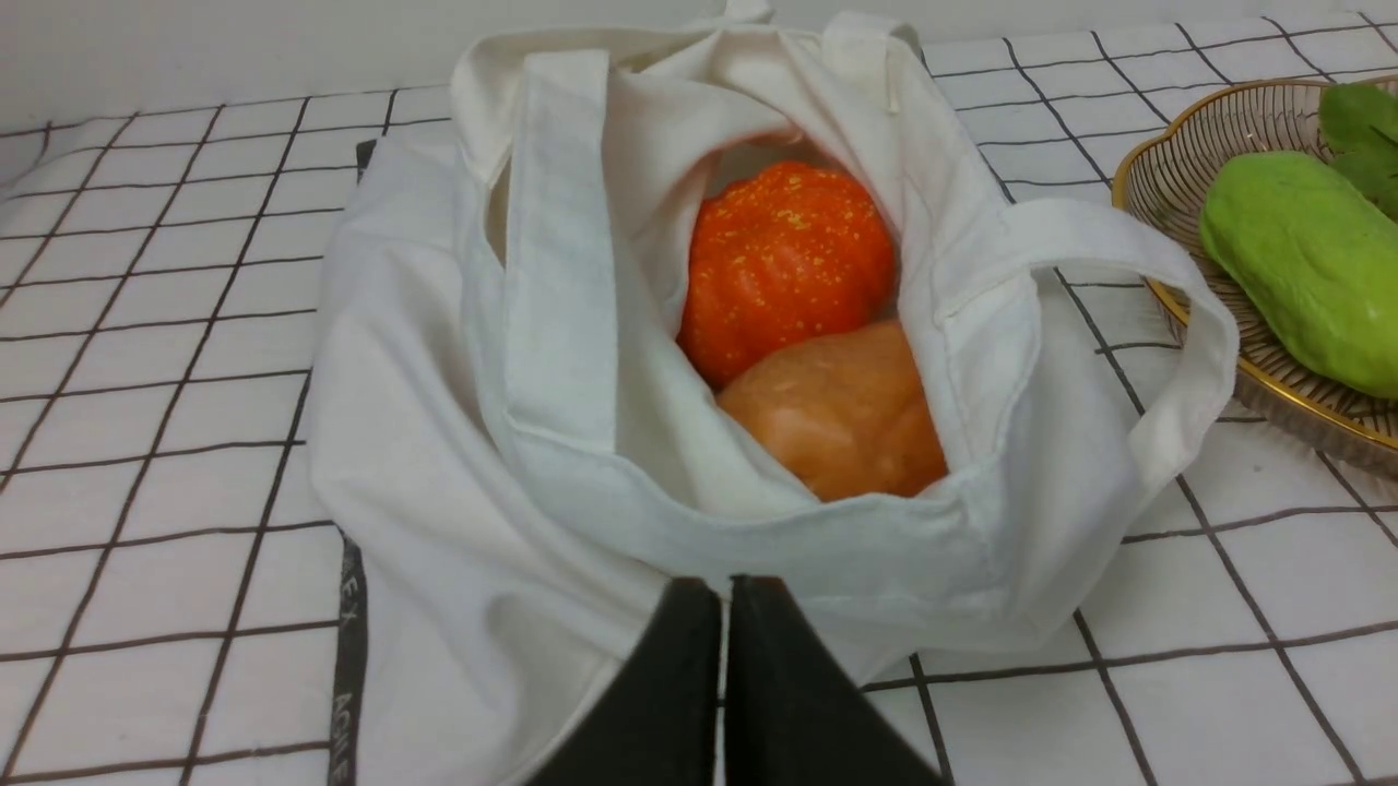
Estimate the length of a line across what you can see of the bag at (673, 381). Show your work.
Actual size ≈ 22.8 cm
Edge pixels: (310, 441), (1211, 294)
Apparent size = √((1211 − 310)² + (441 − 294)²) = 913 px
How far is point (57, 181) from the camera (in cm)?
47.1
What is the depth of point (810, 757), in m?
0.077
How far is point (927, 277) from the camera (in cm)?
25.3
